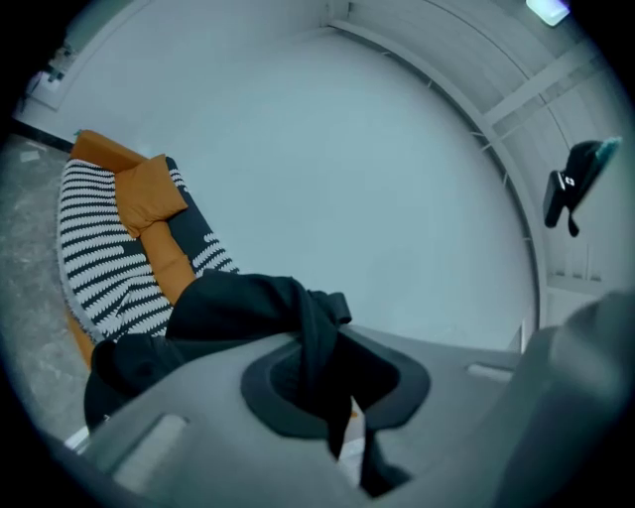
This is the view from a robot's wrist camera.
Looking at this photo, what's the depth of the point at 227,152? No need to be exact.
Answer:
~76cm
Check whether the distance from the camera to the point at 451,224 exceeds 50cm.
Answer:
Yep
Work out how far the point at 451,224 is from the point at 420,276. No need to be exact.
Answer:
~45cm
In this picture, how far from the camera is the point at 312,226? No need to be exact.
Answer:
~79cm
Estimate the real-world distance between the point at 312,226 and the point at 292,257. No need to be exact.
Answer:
~20cm
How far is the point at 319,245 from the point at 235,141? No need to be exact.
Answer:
~88cm
